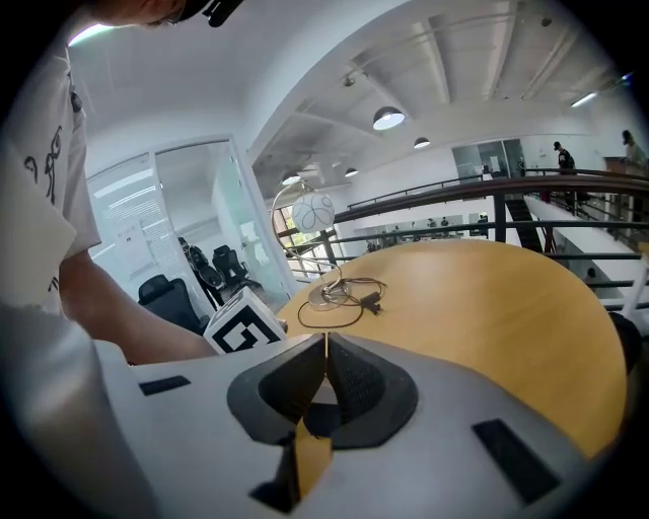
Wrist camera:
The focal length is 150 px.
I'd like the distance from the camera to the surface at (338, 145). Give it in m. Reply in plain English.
The depth of the surface at (338, 145) is 4.32 metres.
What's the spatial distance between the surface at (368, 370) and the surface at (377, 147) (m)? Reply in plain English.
Taking depth into account, the surface at (368, 370) and the surface at (377, 147) are 6.49 metres apart.
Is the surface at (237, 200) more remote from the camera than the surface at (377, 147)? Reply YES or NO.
NO
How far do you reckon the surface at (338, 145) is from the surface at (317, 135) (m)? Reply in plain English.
The direct distance between the surface at (338, 145) and the surface at (317, 135) works out to 0.87 metres.
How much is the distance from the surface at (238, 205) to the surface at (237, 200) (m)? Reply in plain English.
Measured point to point, the surface at (238, 205) and the surface at (237, 200) are 0.07 metres apart.
